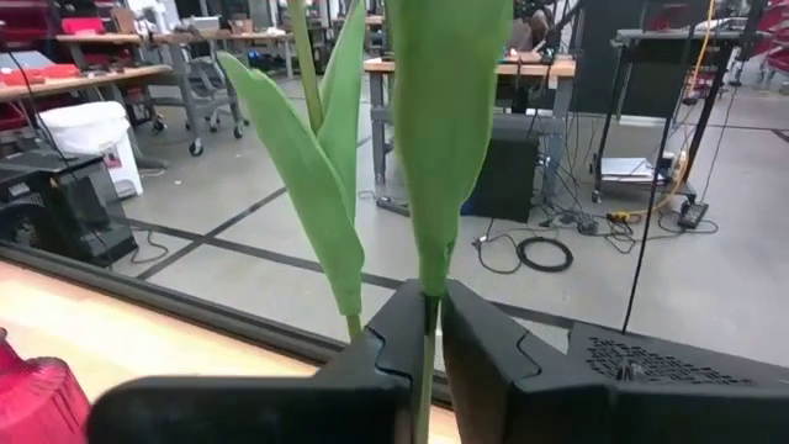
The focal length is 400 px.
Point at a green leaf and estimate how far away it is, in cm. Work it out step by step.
Position in the image: (311, 179)
Edges: (286, 185), (330, 164)
Size in pixels = √((330 - 286)² + (185 - 164)²) = 49 px
True size ≈ 1.5 cm
Distance = focal length × true size / size in pixels = 400 × 1.5 / 49 = 12.2 cm
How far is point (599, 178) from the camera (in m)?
2.567
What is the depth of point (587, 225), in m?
2.286
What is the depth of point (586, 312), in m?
1.670
